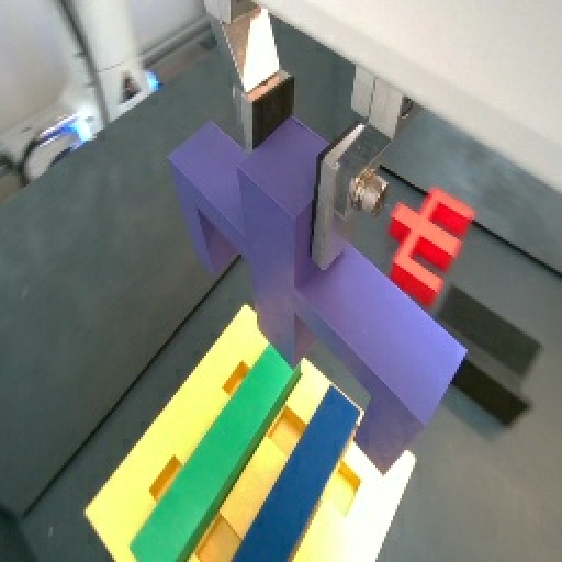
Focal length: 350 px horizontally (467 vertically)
Q: How far does the spot at <229, 448> lie from the point of view of this shot?
A: About 12.7 in.
Q: How far does the board at <187, 440> lie from the point of view of this shot?
A: About 13.9 in.
Q: How far does the spot at <334, 34> lie from the point of view of this shot?
A: About 3.0 in.
Q: How far does the spot at <106, 75> lie from the point of view of this shot?
A: About 20.5 in.
Q: How far does the spot at <514, 301> lie from the point of view of this shot?
A: About 19.6 in.
Q: How far does the spot at <304, 192> lie from the point of view of this shot?
A: About 5.2 in.
Q: What's the extra depth of the spot at <229, 233> beyond the spot at <315, 152>?
A: About 1.7 in.
Q: Using depth, how far is the board at <187, 440> from the spot at <304, 192>?
A: About 11.1 in.
